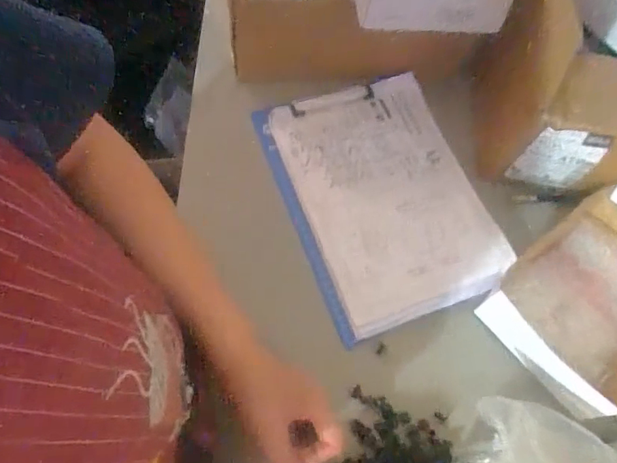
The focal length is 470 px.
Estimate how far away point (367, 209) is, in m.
0.55
